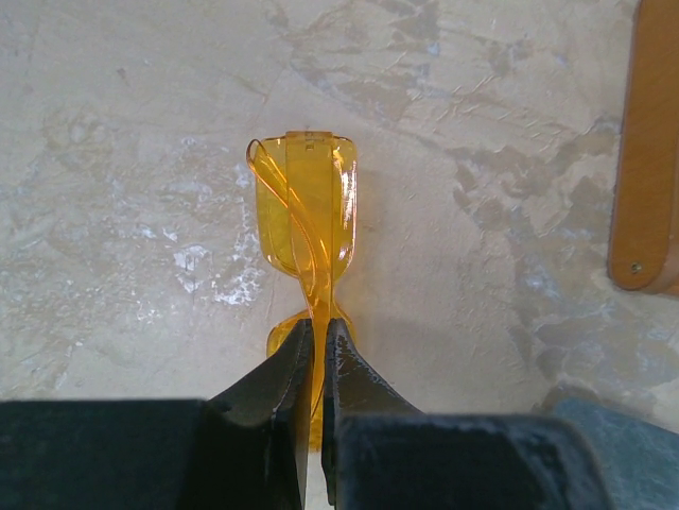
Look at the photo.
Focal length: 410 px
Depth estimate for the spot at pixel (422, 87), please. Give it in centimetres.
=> 23.5 centimetres
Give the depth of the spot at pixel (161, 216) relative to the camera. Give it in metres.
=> 0.218 metres
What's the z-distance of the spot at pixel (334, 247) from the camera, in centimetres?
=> 17.5 centimetres
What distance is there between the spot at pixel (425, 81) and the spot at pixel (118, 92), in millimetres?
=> 172 millimetres
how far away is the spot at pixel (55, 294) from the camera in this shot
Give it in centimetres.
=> 21.0 centimetres
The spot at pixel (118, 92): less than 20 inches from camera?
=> yes
